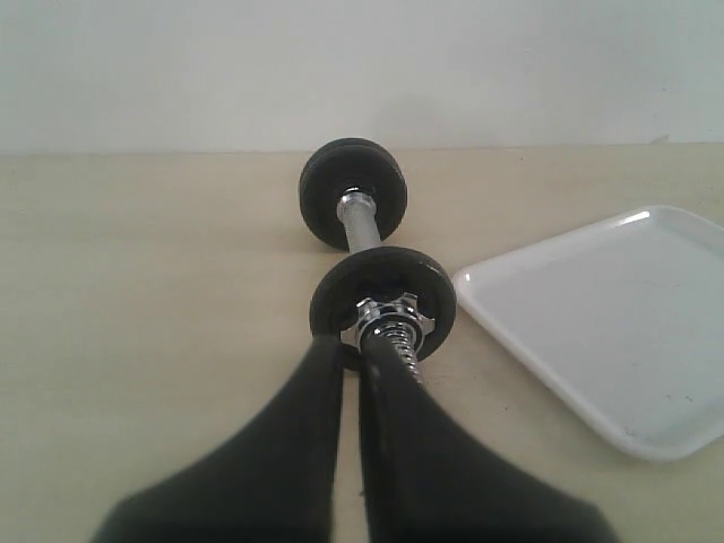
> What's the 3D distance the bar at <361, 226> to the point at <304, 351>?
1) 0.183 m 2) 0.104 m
2
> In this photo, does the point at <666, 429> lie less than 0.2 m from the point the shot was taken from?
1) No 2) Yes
1
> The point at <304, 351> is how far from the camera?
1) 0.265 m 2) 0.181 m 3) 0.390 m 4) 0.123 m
3
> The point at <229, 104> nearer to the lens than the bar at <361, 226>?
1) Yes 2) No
2
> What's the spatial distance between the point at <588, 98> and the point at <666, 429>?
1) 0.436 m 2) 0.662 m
1
